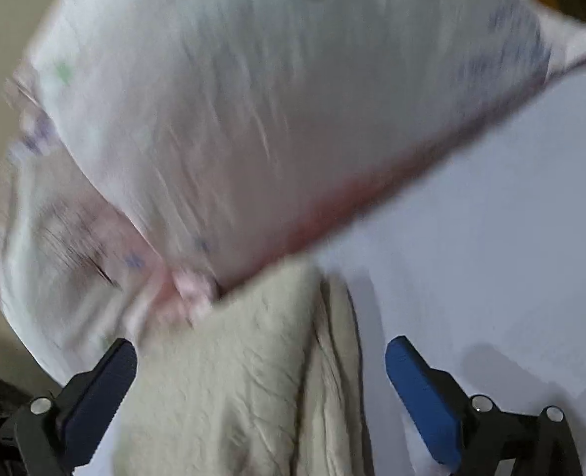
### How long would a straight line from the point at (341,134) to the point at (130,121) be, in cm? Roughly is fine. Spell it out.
fourteen centimetres

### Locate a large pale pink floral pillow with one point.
(288,98)

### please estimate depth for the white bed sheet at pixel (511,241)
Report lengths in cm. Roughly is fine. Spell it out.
thirteen centimetres

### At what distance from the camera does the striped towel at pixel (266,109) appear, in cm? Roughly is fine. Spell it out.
can't see any striped towel

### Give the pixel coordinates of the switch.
no switch visible

